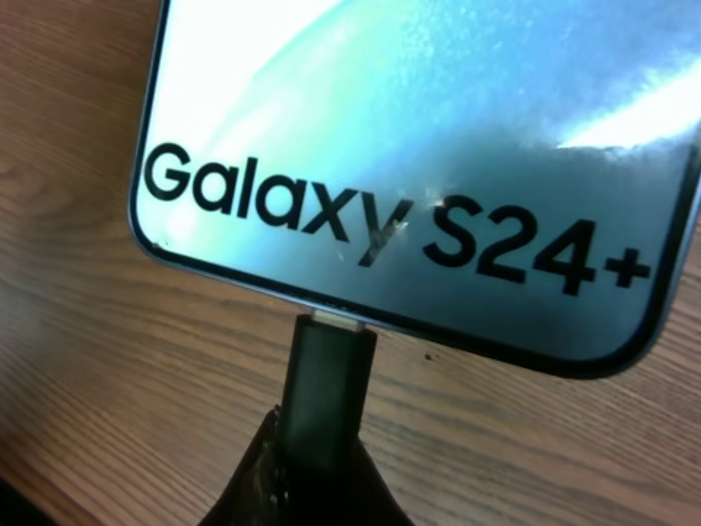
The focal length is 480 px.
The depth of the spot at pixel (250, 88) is 3in.
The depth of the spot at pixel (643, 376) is 9in.
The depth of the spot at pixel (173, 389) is 11in.
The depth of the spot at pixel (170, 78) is 3in.
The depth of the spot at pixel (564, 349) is 2in.
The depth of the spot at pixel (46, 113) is 13in.
